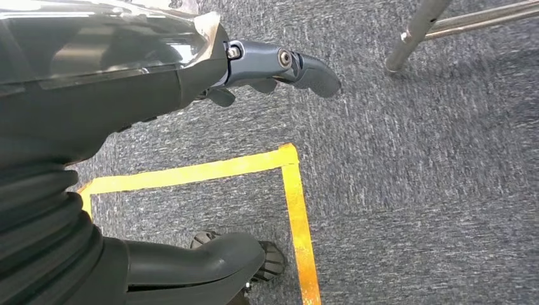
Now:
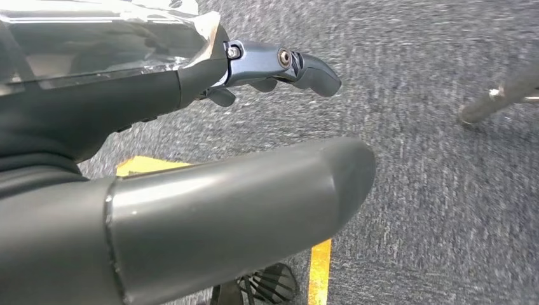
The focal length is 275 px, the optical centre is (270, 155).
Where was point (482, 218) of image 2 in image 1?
[425, 150]
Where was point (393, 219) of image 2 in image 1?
[354, 171]
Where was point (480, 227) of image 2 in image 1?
[425, 158]
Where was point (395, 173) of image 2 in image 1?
[345, 130]
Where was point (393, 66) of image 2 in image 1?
[322, 38]
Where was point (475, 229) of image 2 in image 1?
[421, 160]
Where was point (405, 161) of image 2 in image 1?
[352, 117]
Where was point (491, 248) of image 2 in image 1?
[437, 173]
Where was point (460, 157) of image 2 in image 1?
[395, 103]
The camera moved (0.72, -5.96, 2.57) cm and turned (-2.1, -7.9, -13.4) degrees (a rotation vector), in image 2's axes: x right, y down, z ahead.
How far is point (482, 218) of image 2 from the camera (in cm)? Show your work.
Same point in image 1: (425, 150)
Lens distortion: small
Corrected for the turn = (425, 150) rotated by (2.1, 7.9, 13.4) degrees = (477, 183)
Disparity in y = 183 − 218 = -35 px
Pixels from centre = 183 − 155 = 28 px
Depth = (focal length × move down − pixels from centre × move ahead) / disparity = (275 × (-5.96) − 28 × 2.57) / (-35) = (-1639 − 71.96) / (-35) = -1710.96 / (-35) = 48.9 cm
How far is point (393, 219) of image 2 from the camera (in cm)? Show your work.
Same point in image 1: (354, 171)
Lens distortion: small
Corrected for the turn = (354, 171) rotated by (2.1, 7.9, 13.4) degrees = (392, 186)
Disparity in y = 186 − 219 = -33 px
Pixels from centre = 186 − 155 = 31 px
Depth = (focal length × move down − pixels from centre × move ahead) / disparity = (275 × (-5.96) − 31 × 2.57) / (-33) = (-1639 − 79.67) / (-33) = -1718.67 / (-33) = 52.1 cm
